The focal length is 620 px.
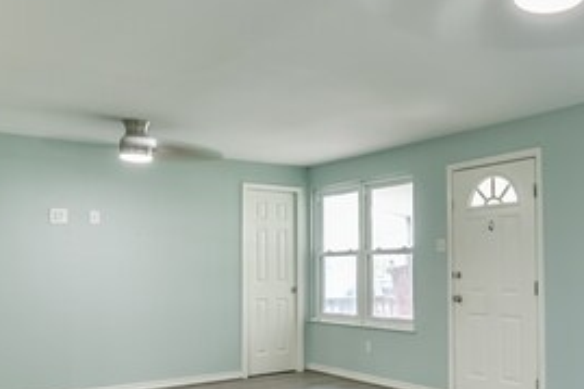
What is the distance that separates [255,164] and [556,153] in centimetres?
361

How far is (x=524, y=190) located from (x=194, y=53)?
2683 millimetres

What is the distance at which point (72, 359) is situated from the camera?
6.12 meters

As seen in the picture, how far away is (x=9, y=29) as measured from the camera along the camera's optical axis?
3.60 m

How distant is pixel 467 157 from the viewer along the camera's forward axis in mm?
5354

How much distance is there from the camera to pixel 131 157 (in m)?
5.48

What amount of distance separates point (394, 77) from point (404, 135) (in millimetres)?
1701

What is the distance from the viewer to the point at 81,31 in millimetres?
3564

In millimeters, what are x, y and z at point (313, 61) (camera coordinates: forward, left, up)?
(3799, -165, 759)

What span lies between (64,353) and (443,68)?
14.3 ft

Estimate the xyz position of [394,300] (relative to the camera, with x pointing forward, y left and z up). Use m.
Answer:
(6.22, -1.07, -1.10)

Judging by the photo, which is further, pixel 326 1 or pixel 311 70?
pixel 311 70

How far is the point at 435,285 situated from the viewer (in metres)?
5.62

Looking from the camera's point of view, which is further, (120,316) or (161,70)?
(120,316)

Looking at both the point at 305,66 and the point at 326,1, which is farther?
the point at 305,66

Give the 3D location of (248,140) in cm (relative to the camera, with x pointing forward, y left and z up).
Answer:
(610, 34, 48)

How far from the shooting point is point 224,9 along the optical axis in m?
3.15

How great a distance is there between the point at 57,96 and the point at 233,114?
1178 millimetres

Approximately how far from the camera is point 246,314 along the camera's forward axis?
6.96 meters

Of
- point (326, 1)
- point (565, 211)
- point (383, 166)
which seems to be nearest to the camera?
point (326, 1)

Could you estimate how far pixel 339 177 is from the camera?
6.99 meters

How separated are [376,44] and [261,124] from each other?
2124 mm

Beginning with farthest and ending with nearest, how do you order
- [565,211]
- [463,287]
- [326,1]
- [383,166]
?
[383,166] > [463,287] > [565,211] > [326,1]
